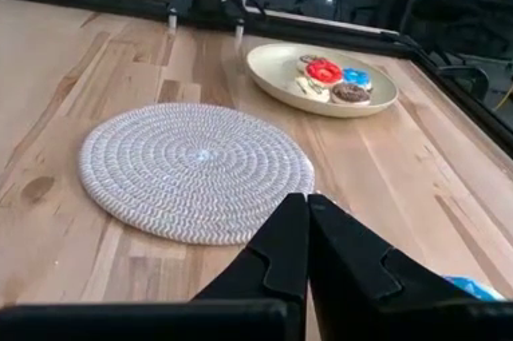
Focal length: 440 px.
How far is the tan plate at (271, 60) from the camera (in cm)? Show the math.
Physical size ≈ 19.6 cm
Edge pixels: (247, 62), (395, 99)
Size in the image = √((395 − 247)² + (99 − 62)²) = 153 px
Distance = focal length × physical size ÷ size in the image = 440 × 19.6 ÷ 153 = 56.4 cm
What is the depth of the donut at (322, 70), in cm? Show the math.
Physical size ≈ 4.7 cm
Edge pixels: (307, 64), (340, 80)
Size in the image = √((340 − 307)² + (80 − 64)²) = 37 px
Distance = focal length × physical size ÷ size in the image = 440 × 4.7 ÷ 37 = 55.9 cm
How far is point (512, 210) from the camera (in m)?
0.412
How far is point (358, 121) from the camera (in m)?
0.519
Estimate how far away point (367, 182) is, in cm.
40.9
